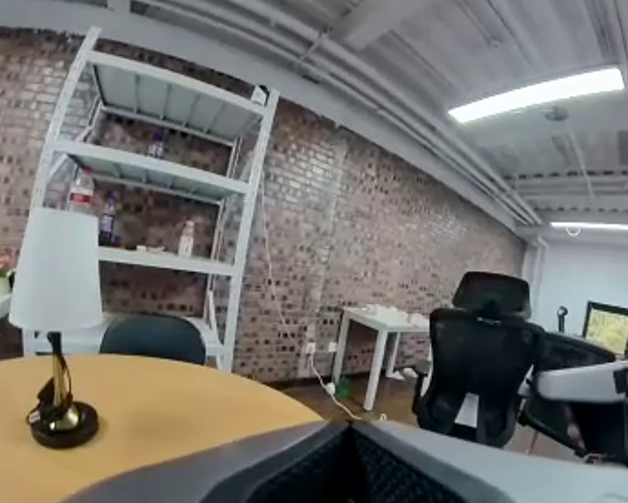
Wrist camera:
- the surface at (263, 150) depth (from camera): 1.42 m
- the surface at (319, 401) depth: 2.03 m
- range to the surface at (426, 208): 2.99 m
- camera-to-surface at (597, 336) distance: 3.17 m
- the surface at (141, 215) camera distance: 1.67 m
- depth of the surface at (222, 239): 1.95 m
